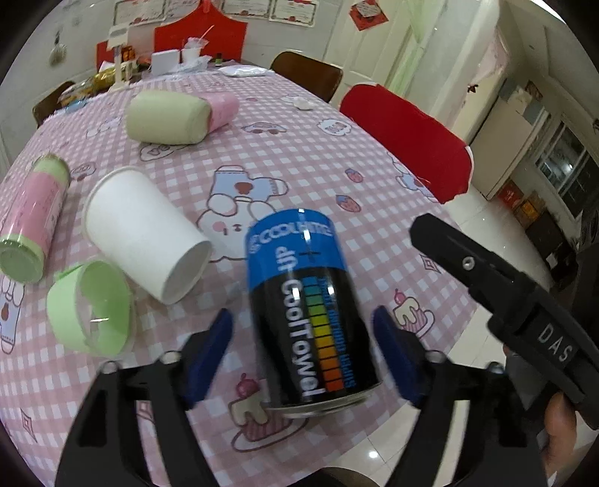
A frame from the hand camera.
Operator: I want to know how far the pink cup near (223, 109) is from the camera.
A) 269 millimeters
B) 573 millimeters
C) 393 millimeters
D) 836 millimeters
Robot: A)
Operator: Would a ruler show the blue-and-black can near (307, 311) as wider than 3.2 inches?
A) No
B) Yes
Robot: A)
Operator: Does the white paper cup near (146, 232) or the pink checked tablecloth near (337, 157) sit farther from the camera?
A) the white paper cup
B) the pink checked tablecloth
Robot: B)
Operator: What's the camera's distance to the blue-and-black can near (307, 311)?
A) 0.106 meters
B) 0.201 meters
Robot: A)
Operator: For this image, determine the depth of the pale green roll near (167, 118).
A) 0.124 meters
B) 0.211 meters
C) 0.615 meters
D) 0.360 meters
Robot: B)
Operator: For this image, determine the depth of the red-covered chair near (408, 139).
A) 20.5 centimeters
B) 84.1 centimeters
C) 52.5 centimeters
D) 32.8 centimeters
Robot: C)
